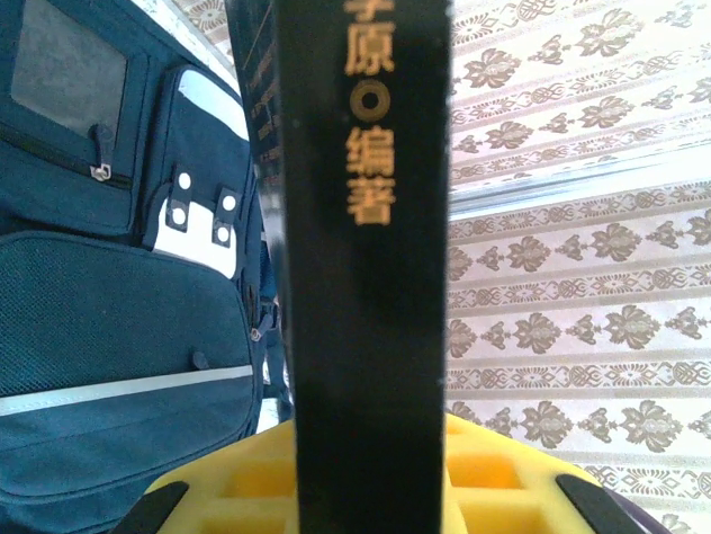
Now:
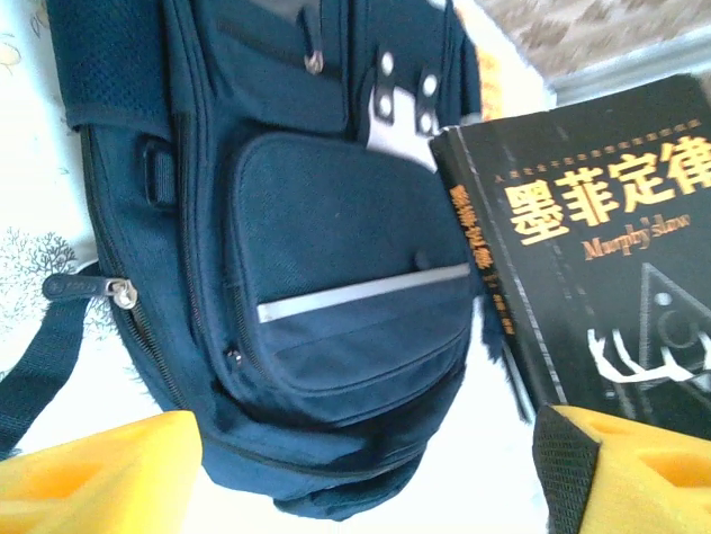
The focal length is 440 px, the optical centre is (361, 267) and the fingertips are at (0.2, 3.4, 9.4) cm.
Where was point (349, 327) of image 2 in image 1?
[96, 427]
